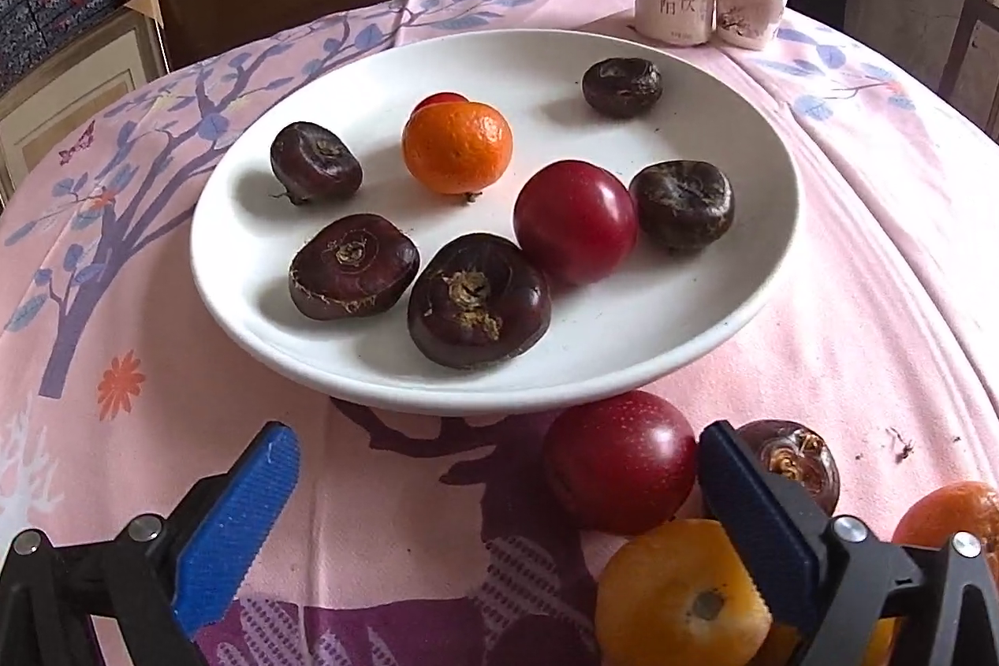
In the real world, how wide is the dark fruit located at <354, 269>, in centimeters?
4.1 cm
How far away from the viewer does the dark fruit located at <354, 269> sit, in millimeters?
151 mm
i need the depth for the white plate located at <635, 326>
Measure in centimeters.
15.1 cm
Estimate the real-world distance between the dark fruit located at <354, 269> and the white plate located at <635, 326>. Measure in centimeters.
9.2 cm
